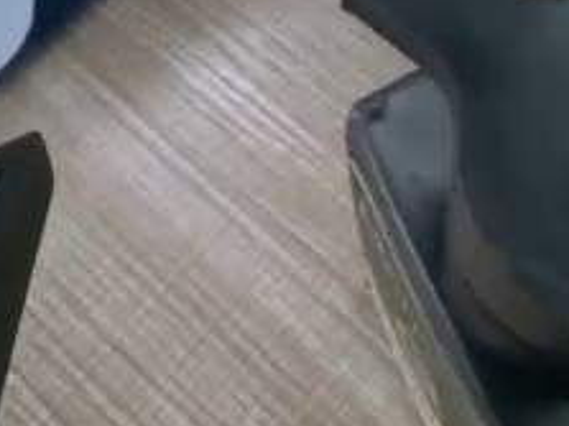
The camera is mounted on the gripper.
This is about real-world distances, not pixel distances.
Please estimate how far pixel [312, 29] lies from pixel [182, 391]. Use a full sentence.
The straight-line distance between pixel [312, 29] and pixel [182, 391] is 4.1 in.

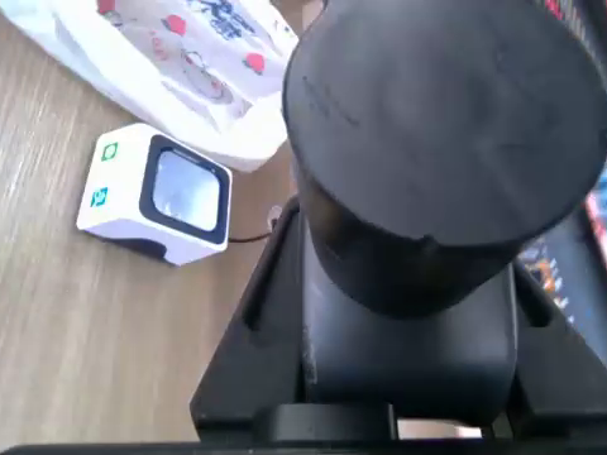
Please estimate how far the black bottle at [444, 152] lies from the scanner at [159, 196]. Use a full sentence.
The straight-line distance between the black bottle at [444, 152] and the scanner at [159, 196] is 13.9 in.

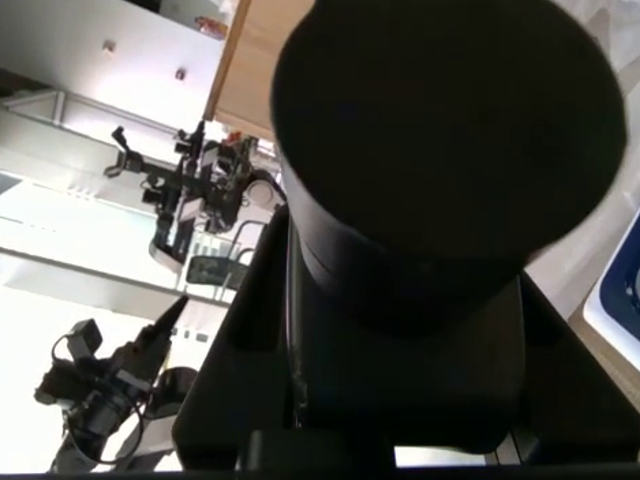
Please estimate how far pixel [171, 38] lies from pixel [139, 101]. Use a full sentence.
The straight-line distance between pixel [171, 38] and pixel [139, 101] is 25.3 in.

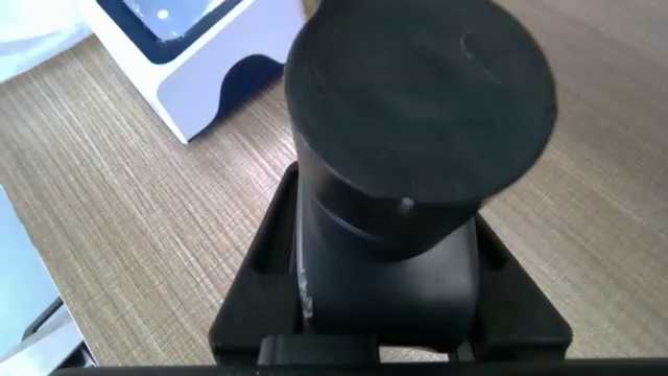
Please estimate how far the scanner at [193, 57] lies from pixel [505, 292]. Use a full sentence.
The straight-line distance between the scanner at [193, 57] and pixel [505, 292] is 7.0 in.

